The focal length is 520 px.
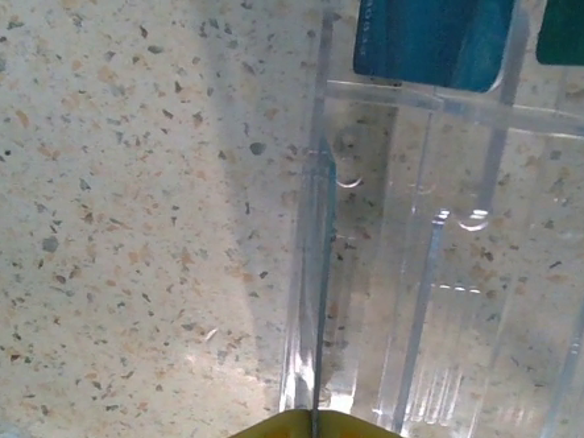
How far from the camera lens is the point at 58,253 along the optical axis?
0.456 ft

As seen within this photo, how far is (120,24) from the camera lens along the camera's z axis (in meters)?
0.12

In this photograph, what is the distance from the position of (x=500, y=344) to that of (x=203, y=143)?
8.8 cm

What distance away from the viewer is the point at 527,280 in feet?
0.40

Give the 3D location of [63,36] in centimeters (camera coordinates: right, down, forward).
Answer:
(-5.3, -4.2, 12.3)

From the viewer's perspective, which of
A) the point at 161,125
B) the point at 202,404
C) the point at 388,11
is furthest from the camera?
the point at 202,404

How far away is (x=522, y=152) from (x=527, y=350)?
4.9 centimetres

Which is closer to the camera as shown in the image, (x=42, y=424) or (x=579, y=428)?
(x=579, y=428)

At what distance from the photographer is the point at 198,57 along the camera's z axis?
4.68 inches

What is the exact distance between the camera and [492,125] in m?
0.11

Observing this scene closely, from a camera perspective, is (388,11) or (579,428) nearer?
(388,11)

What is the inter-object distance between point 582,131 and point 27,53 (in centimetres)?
12.8

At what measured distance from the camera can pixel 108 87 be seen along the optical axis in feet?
0.41

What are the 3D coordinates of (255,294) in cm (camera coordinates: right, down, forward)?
(-0.9, 2.0, 13.3)

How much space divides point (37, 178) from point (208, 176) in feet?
0.15

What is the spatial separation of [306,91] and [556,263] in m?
0.07

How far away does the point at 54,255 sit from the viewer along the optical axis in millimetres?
139

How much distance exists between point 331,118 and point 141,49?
0.05 m

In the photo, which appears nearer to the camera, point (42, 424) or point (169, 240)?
point (169, 240)

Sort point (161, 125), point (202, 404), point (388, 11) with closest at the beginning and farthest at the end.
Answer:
point (388, 11)
point (161, 125)
point (202, 404)

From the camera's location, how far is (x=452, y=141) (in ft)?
0.38

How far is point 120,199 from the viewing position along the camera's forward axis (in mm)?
132

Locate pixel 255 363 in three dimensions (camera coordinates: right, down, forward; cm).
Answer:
(-1.0, 3.9, 13.8)
